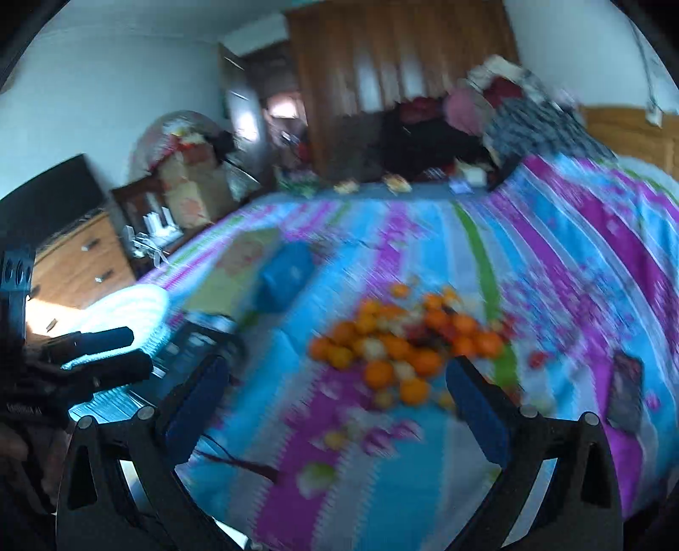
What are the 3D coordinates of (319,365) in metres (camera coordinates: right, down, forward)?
(-0.030, 0.124, 0.373)

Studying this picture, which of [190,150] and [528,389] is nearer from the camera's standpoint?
[528,389]

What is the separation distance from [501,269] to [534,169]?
56.3 cm

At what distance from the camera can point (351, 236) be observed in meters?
0.769

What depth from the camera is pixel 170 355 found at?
0.294 m

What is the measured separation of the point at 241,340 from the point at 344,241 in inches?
18.03

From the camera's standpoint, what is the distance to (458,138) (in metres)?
1.271

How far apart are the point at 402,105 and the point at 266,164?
1.787 meters

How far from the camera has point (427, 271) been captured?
554 mm

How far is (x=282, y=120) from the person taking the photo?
2311 mm

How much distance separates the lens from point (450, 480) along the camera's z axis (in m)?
0.195

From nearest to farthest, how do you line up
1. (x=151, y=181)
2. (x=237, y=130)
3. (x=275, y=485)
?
(x=275, y=485) < (x=151, y=181) < (x=237, y=130)

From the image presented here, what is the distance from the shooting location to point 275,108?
7.089 feet

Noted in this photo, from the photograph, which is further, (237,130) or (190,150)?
(237,130)

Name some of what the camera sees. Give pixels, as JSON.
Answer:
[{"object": "dark phone", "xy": [624, 391]}]

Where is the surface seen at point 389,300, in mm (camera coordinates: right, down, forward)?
(96, 34, 490)

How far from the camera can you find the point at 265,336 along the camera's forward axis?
0.435 m

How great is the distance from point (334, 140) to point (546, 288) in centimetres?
194.1
